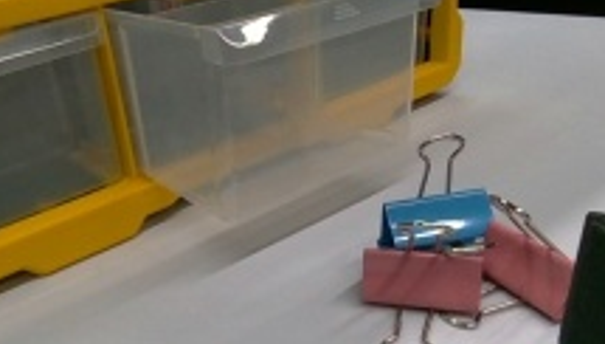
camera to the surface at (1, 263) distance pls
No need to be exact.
25 centimeters
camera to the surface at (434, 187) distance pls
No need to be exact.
32 centimeters
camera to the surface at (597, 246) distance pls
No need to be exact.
8 centimeters
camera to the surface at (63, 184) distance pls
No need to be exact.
28 centimeters
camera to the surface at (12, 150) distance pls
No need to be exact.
25 centimeters
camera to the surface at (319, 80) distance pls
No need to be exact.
26 centimeters
